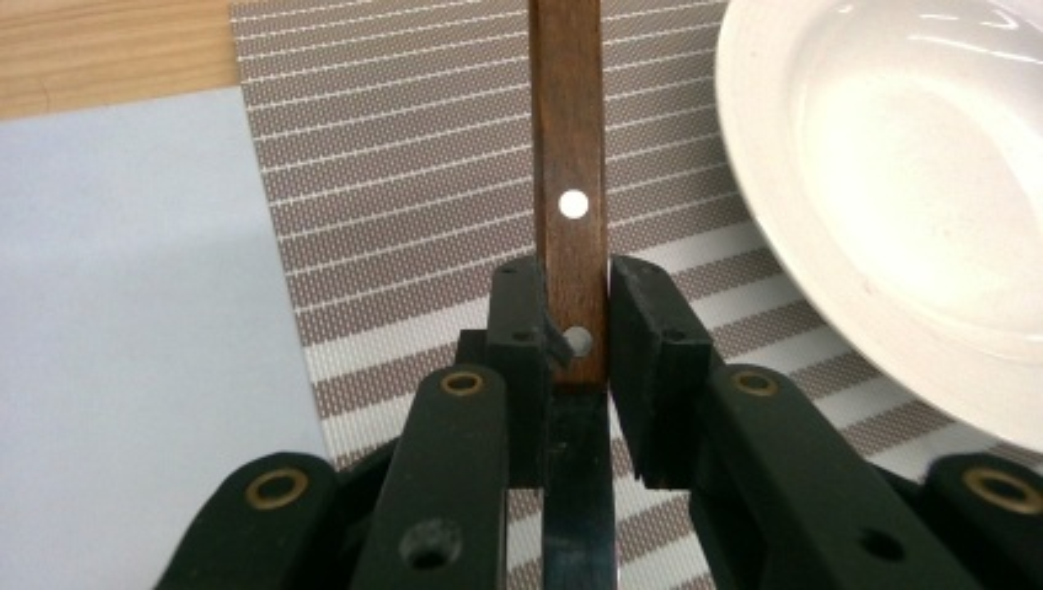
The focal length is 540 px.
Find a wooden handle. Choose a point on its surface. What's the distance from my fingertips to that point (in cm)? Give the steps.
Where the fingertips would meet: at (569, 304), depth: about 11.2 cm
Wooden handle: at (569, 271), depth: about 10.0 cm
Forward = object depth - fingertip depth = 10.0 - 11.2 = -1.2 cm
Right of the fingertips: about -0.1 cm
Down from the fingertips: about -0.6 cm
Distance = sqrt(forward^2 + right^2 + down^2) = sqrt((-1.2)^2 + (-0.1)^2 + (-0.6)^2) = 1.3 cm
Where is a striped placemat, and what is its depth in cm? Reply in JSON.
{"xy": [384, 82], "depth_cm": 19.8}
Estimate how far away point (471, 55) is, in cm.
20.8
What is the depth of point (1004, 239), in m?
0.20
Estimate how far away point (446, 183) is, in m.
0.19
